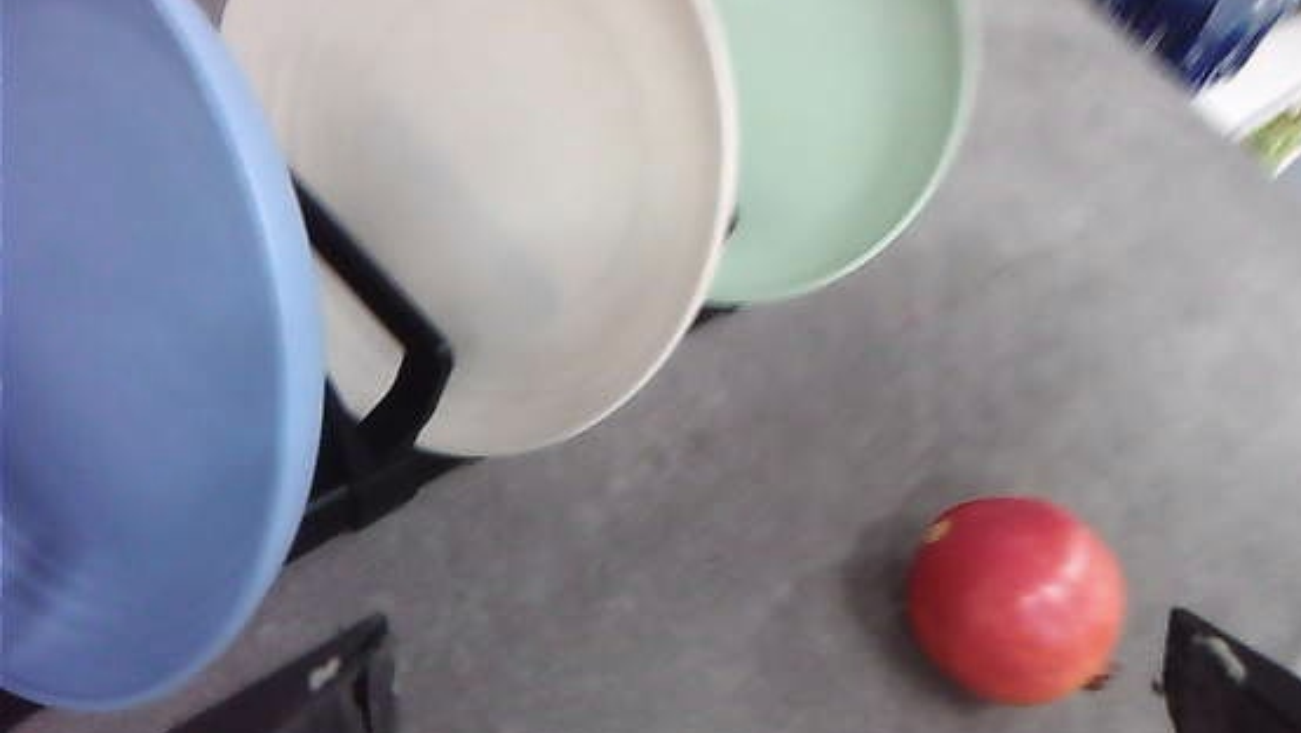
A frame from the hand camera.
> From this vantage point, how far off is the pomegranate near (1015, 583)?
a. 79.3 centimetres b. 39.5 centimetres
b
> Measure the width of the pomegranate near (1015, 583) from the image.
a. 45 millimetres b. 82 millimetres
b
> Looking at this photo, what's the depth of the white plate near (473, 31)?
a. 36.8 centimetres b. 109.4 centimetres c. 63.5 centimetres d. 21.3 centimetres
a
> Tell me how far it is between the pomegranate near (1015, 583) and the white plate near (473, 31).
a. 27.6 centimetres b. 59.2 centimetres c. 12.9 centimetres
a
